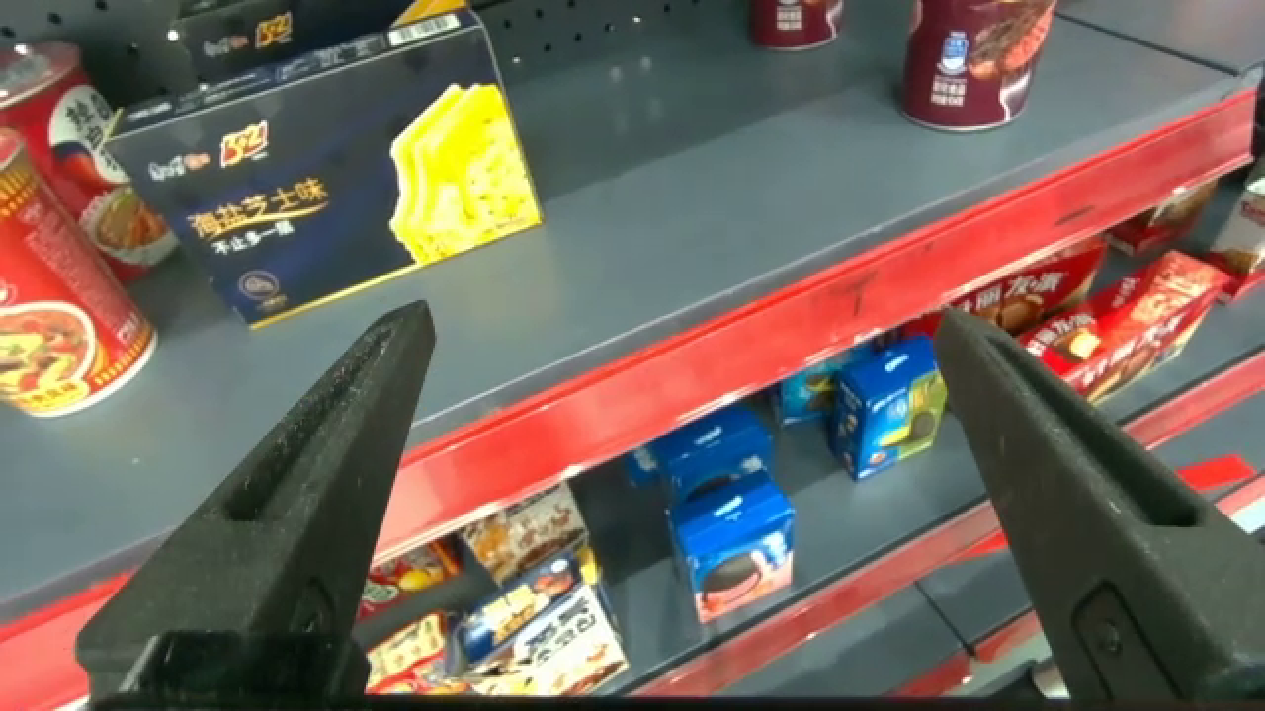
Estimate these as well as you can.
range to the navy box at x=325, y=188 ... 29.1 centimetres
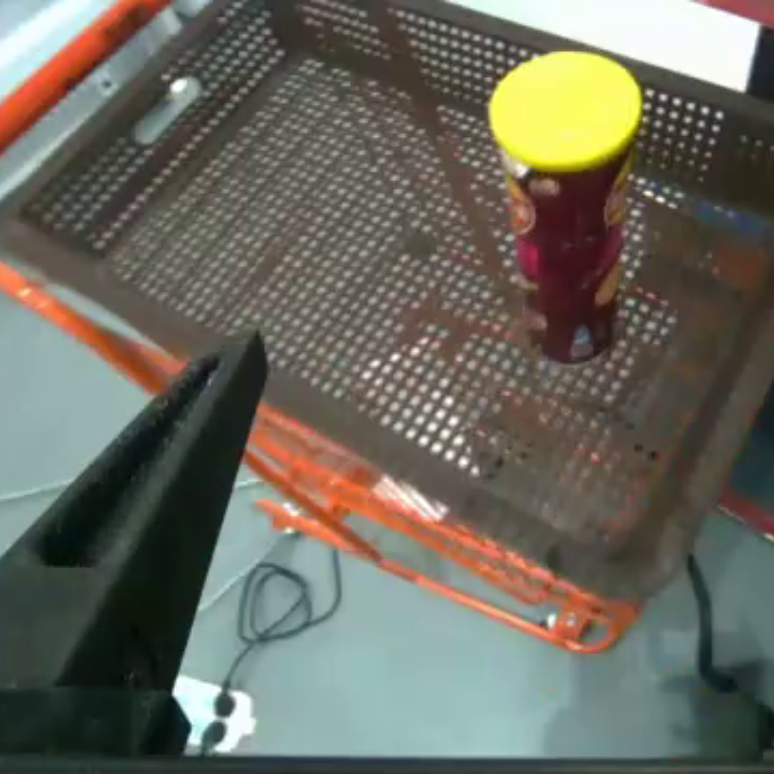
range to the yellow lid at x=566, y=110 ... 34.4 centimetres
